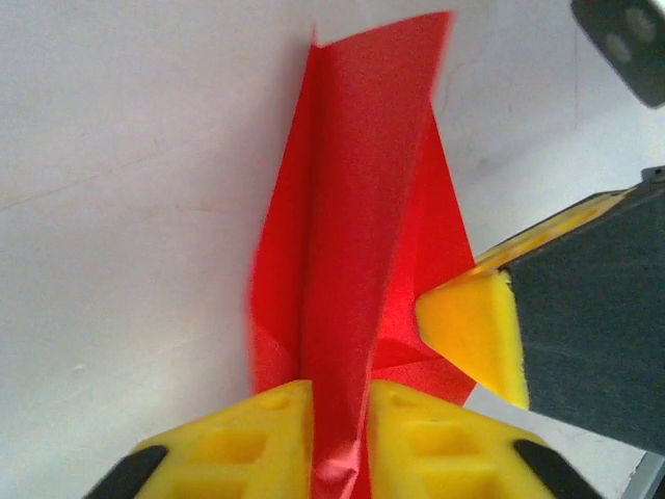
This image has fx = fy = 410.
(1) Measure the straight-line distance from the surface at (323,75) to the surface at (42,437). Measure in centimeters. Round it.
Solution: roughly 12 cm
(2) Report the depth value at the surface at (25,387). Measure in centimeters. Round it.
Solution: The surface at (25,387) sits about 10 cm away.
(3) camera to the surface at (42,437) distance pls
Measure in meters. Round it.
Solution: I'd estimate 0.10 m.
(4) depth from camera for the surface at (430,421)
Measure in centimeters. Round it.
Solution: Close to 7 cm.
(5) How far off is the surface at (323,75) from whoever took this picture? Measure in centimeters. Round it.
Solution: About 13 cm.
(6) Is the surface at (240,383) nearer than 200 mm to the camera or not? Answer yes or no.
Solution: Yes.
